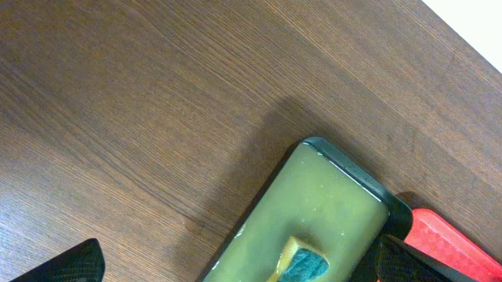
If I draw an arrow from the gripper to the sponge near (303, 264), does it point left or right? right
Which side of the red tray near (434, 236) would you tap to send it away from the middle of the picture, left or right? left
